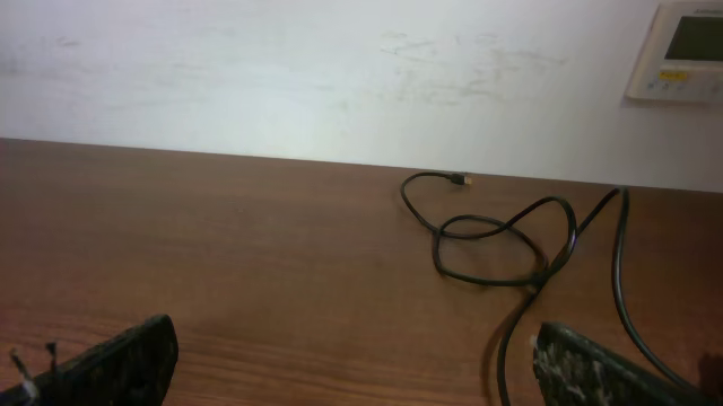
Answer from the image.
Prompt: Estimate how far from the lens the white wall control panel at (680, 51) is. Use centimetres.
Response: It's 49.4cm away.

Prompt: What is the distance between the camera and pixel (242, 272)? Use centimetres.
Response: 37.6cm.

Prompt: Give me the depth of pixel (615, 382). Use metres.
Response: It's roughly 0.067m from the lens.

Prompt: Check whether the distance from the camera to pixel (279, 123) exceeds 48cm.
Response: Yes.

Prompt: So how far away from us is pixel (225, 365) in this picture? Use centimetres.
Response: Somewhere near 28.0cm.

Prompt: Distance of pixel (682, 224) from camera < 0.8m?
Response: Yes.

